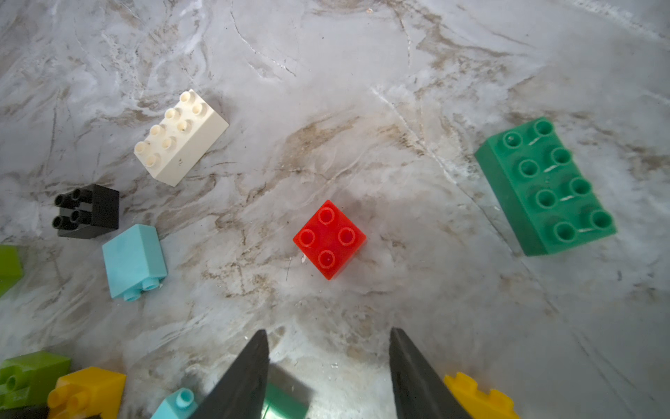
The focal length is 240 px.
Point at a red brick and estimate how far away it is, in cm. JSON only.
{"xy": [328, 240], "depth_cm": 13.5}
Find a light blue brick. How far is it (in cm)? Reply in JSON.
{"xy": [133, 261], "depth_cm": 16.2}
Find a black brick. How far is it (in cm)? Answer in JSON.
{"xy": [86, 212], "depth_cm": 17.5}
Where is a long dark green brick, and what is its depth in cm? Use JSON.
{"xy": [545, 189], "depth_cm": 11.5}
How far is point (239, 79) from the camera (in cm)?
20.0
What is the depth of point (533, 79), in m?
0.152
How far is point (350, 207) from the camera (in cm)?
15.7
